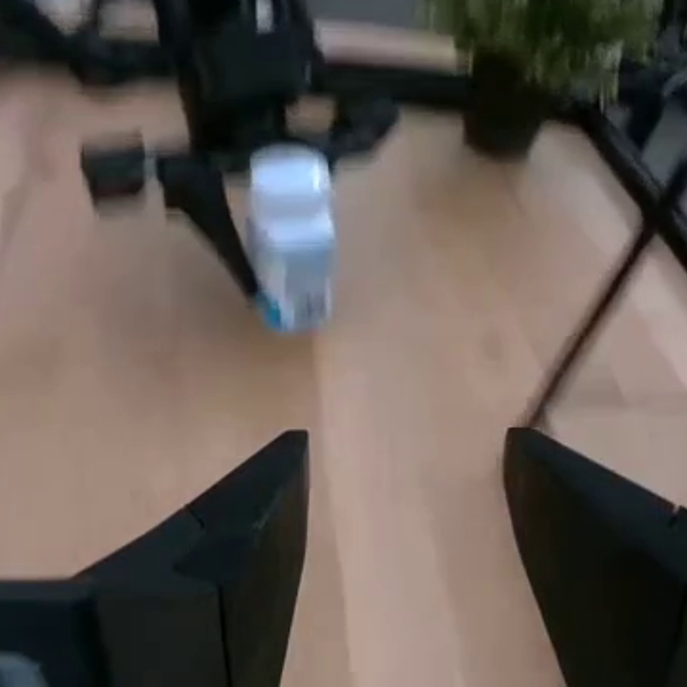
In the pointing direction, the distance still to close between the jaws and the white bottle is 211 mm.
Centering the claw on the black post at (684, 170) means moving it 104 mm to the right and 39 mm up.
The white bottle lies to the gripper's left.
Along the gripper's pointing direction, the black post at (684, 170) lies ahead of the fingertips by 122 mm.
